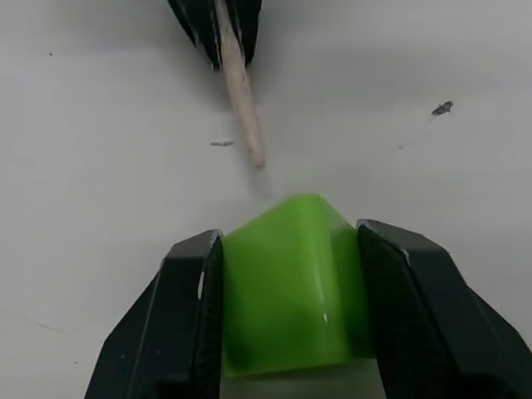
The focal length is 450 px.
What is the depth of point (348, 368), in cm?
9.3
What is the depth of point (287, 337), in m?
0.080
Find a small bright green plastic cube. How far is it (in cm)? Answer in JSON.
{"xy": [295, 292], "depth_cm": 8.1}
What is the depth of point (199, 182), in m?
0.111
